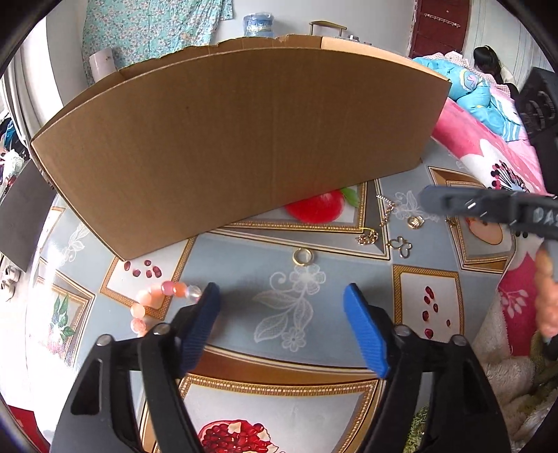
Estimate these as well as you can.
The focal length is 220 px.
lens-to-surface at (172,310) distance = 11 centimeters
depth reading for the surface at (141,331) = 10 centimeters
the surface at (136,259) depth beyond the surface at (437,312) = 2 centimeters
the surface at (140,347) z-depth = 6 centimeters
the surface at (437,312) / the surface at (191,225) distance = 18 centimeters
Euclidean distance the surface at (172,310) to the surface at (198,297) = 2 centimeters
